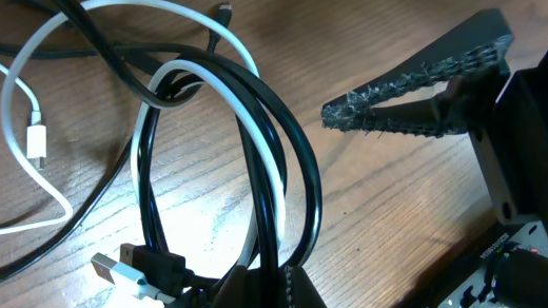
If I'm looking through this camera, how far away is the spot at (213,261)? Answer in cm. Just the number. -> 24.3
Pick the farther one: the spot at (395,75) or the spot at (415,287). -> spot at (415,287)
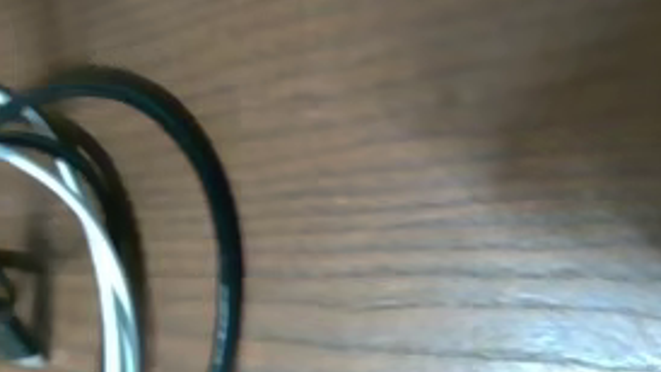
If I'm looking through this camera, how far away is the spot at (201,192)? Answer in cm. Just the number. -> 18.0
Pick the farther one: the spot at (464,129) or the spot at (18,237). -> spot at (18,237)
